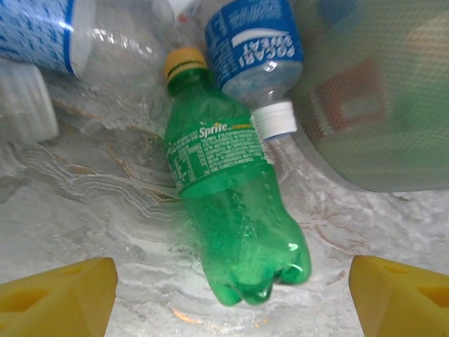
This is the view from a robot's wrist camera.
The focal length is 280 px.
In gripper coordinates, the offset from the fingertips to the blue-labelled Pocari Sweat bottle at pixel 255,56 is 15 millimeters right, 61 millimeters up and 117 millimeters forward.
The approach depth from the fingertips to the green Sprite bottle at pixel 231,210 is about 54 millimeters.
